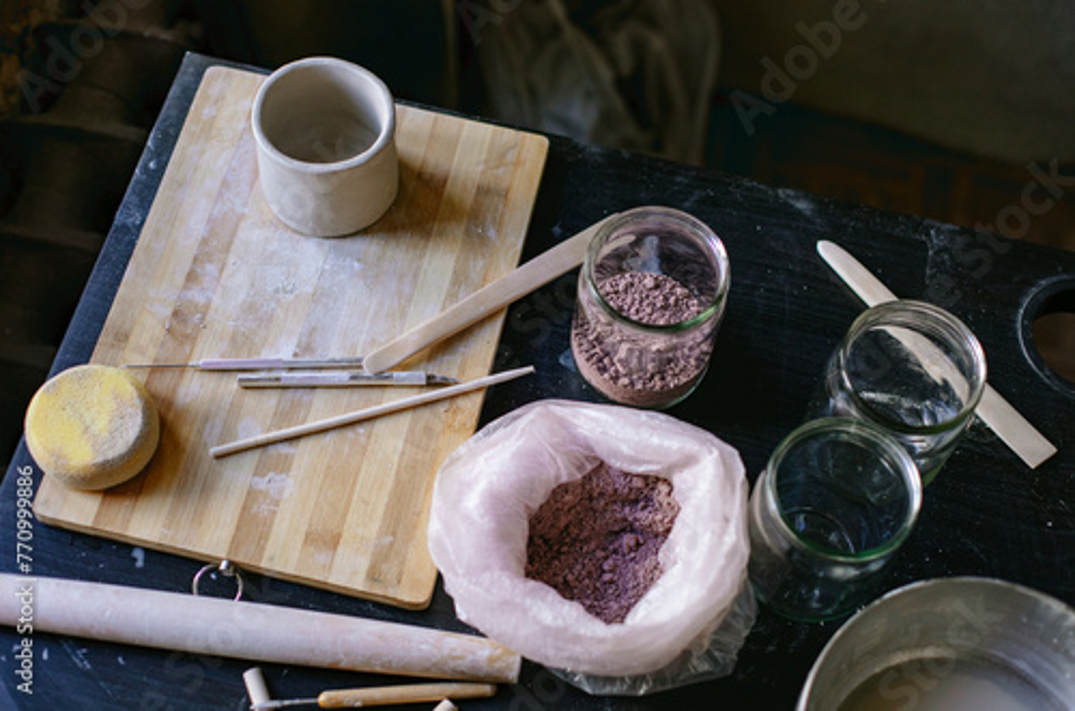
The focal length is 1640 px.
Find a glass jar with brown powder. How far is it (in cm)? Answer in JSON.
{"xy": [650, 306], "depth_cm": 94.8}
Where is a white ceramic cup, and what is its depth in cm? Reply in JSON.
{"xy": [325, 147], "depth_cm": 101.0}
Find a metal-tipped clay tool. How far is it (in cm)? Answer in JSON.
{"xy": [261, 364], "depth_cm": 95.6}
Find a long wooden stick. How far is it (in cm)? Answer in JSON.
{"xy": [368, 413], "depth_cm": 94.7}
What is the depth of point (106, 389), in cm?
92.1
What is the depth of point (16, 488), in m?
0.929
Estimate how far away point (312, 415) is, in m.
0.949
